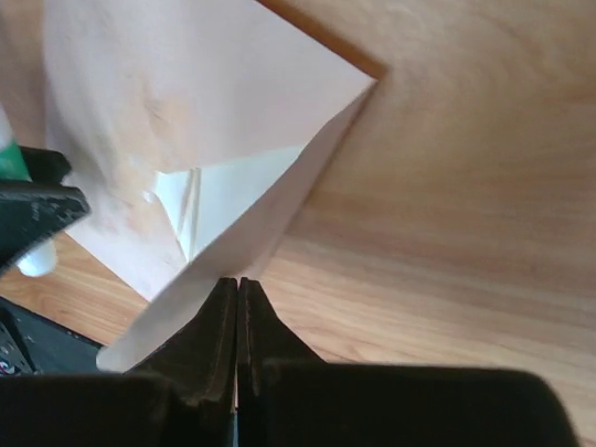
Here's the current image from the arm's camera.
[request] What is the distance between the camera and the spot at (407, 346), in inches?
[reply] About 6.3 inches.
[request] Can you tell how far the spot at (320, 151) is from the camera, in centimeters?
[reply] About 13.2 centimeters.
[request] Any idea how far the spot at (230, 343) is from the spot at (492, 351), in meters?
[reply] About 0.088 meters.
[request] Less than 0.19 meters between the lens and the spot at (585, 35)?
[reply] Yep.
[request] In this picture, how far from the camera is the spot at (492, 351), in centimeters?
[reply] About 14.4 centimeters.
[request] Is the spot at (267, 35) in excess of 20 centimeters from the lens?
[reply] Nope.
